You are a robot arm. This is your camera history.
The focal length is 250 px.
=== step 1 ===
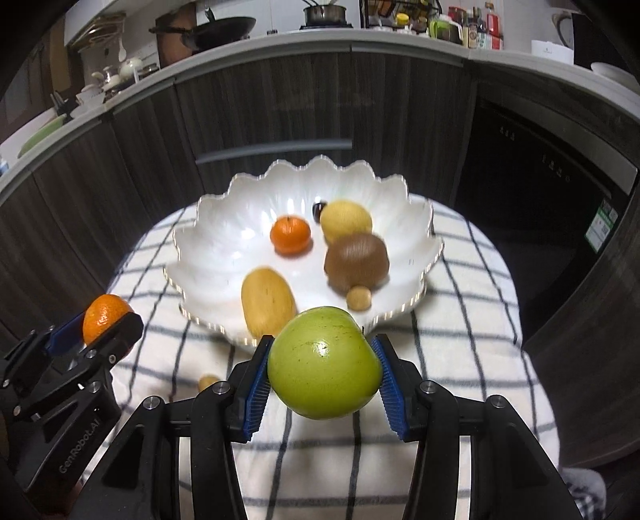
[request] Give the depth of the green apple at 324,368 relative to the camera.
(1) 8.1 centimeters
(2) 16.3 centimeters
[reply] 1
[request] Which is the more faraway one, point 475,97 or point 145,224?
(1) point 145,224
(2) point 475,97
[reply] 1
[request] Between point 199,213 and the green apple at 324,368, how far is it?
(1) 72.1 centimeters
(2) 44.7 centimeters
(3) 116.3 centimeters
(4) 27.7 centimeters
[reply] 4
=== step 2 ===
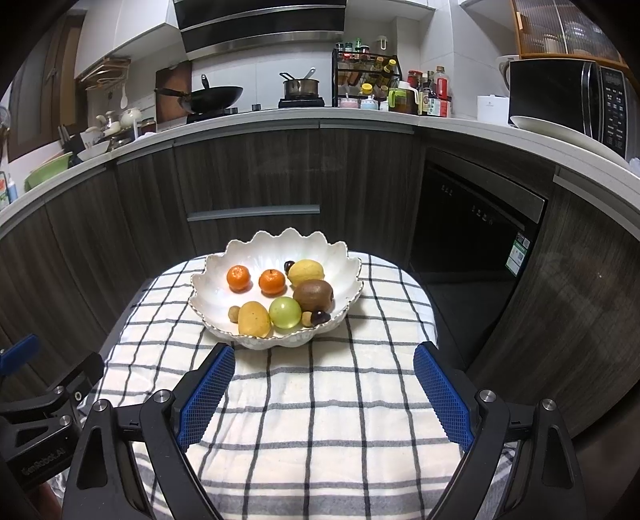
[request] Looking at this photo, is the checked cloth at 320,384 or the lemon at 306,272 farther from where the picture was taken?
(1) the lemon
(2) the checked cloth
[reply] 1
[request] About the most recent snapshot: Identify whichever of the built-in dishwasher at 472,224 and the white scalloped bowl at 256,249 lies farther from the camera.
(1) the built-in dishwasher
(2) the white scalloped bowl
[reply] 1
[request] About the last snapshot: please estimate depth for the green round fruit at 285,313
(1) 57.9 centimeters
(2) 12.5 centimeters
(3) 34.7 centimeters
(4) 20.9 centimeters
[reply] 3
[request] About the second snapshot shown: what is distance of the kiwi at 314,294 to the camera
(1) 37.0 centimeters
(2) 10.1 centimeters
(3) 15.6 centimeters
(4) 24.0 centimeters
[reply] 1
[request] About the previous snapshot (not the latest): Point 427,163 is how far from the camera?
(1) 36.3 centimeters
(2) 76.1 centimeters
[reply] 2
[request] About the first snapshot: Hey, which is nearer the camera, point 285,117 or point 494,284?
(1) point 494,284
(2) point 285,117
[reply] 1
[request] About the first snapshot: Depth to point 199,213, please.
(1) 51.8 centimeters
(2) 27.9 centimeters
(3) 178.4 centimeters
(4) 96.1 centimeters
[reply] 2
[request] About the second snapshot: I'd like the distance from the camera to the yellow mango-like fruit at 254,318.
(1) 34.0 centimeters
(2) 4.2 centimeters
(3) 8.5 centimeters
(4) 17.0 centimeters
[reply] 1
